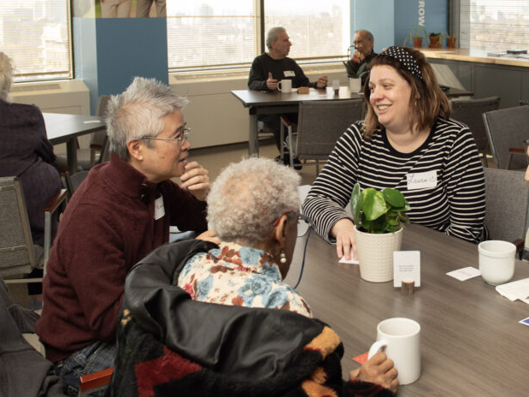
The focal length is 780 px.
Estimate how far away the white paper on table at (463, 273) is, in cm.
221.2
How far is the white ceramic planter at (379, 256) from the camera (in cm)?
214.3
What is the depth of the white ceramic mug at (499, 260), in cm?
208.2
